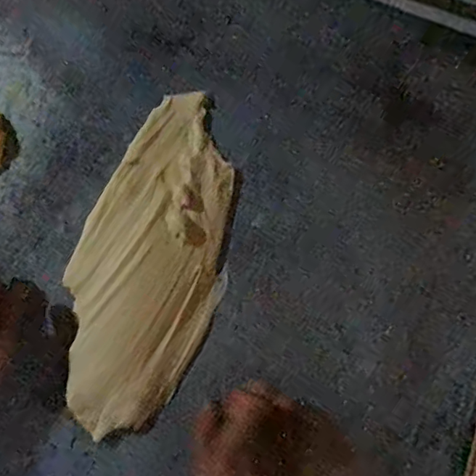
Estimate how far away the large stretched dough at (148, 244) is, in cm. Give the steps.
Endpoints: (207, 99), (71, 415)
Real size: about 31.4 cm
Size in pixels = sqrt((207 - 71)^2 + (415 - 99)^2) = 344 px
Focal length: about 530 px
Distance from the camera = focal length * real size / size in pixels = 530 * 31.4 / 344 = 48.4 cm
